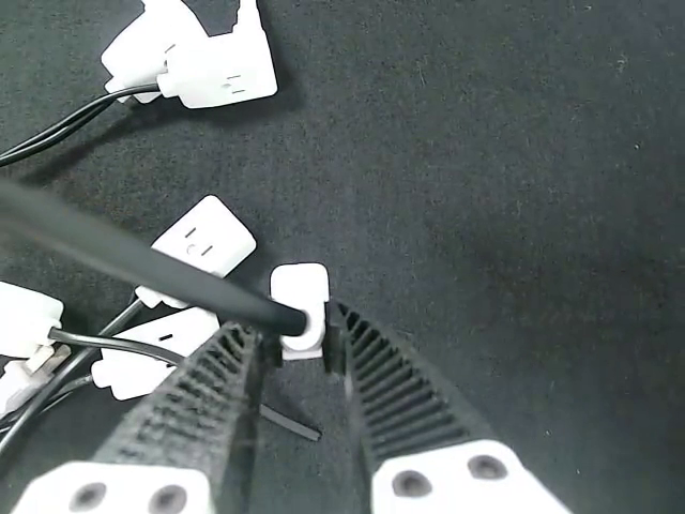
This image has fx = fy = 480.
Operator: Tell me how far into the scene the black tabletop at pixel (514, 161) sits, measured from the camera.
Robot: 0.237 meters
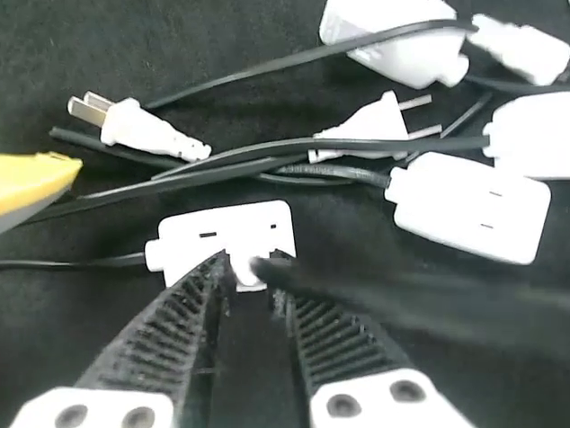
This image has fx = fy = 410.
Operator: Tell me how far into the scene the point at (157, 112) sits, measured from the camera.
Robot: 0.166 meters
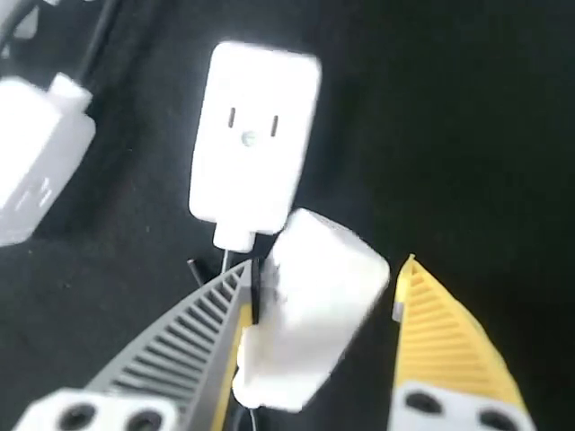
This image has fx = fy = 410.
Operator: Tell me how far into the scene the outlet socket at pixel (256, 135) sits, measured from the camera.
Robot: 0.098 meters
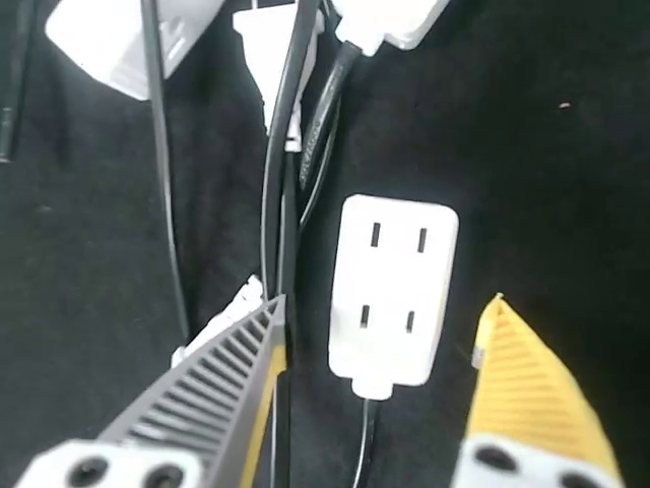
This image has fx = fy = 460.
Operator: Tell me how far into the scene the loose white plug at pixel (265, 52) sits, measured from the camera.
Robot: 0.127 meters
